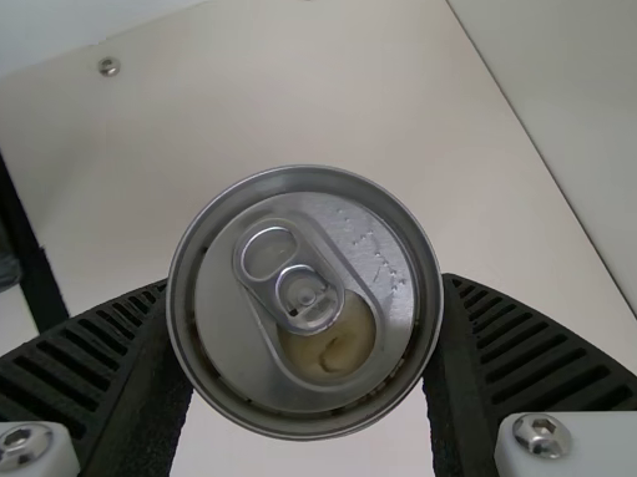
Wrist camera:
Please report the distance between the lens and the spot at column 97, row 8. About 303 millimetres
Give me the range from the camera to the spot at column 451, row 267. About 290 millimetres
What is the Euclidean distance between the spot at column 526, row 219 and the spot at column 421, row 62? About 124 millimetres
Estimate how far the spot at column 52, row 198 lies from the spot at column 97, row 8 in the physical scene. About 117 millimetres
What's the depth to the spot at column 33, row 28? About 297 millimetres
